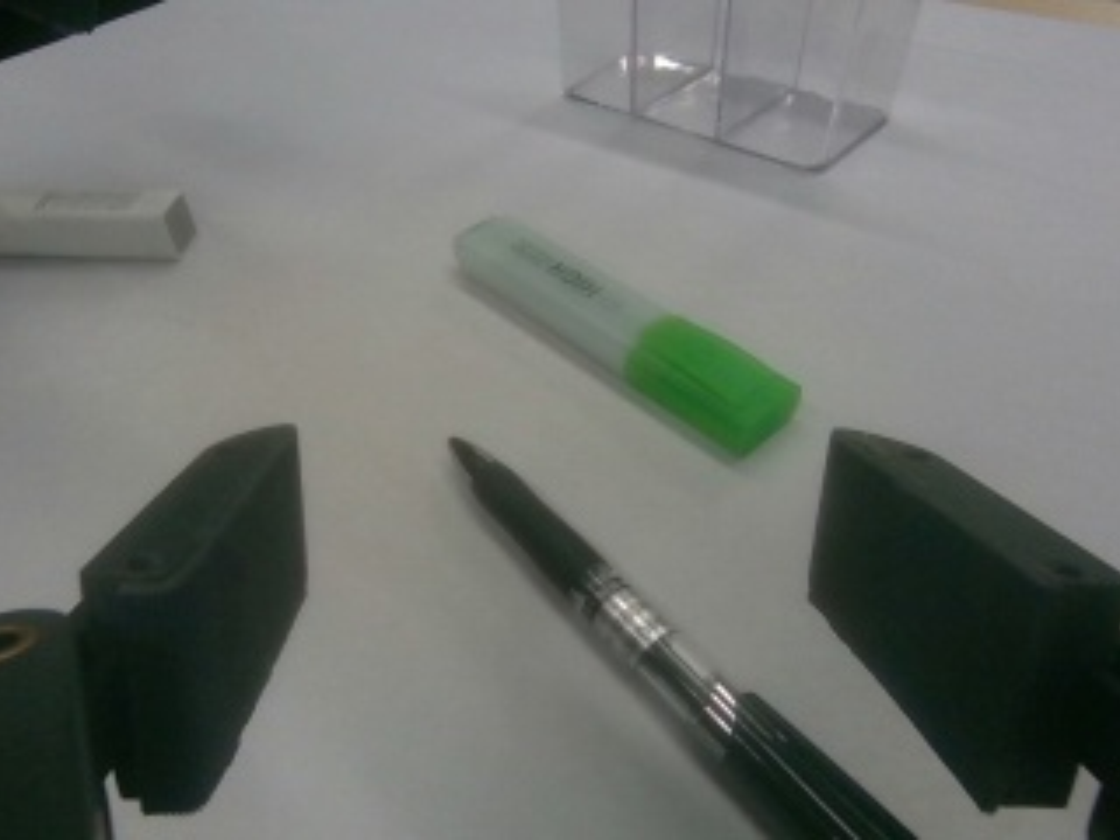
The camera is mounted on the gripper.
<question>If the green-capped highlighter at <677, 362> and the pen at <775, 764> were lined up directly in front of the lens without changing how far each is from it, which would be at least partly hidden, the green-capped highlighter at <677, 362> or the pen at <775, 764>?</question>
<answer>the green-capped highlighter</answer>
<question>If you rotated this photo by 180 degrees, would the pen at <775, 764> be the higher of the two, compared with the green-capped highlighter at <677, 362>?</question>
<answer>yes</answer>
